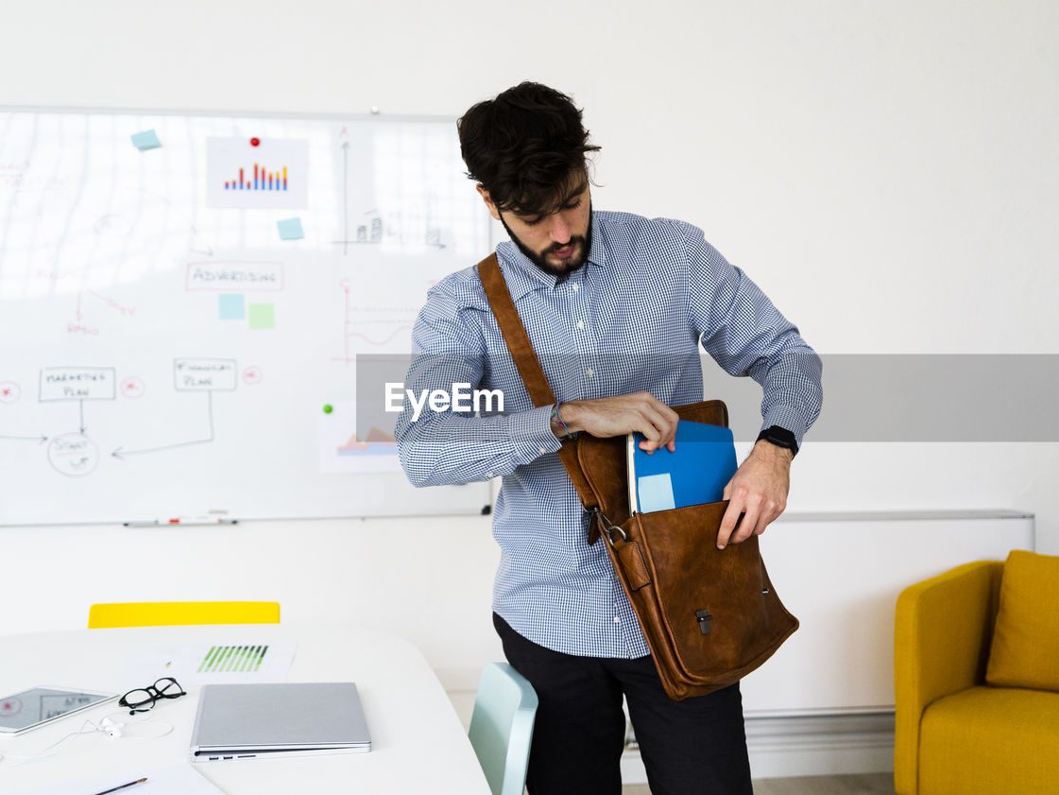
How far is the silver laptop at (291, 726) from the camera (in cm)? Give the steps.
Endpoints: (194, 724), (365, 715)
True size: about 24.2 cm
Size in the image = sqrt((365 - 194)^2 + (724 - 715)^2) = 171 px
Focal length: about 920 px
Distance = focal length * true size / size in the image = 920 * 24.2 / 171 = 130.2 cm
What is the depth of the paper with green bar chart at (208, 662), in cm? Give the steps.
Endpoints: (126, 668), (295, 657)
True size: about 29.7 cm
Size in the image = sqrt((295 - 126)^2 + (668 - 657)^2) = 169 px
Distance = focal length * true size / size in the image = 920 * 29.7 / 169 = 161.7 cm
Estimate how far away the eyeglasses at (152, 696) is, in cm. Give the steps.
Endpoints: (120, 707), (179, 683)
True size: about 9.9 cm
Size in the image = sqrt((179 - 120)^2 + (707 - 683)^2) = 64 px
Distance = focal length * true size / size in the image = 920 * 9.9 / 64 = 142.3 cm
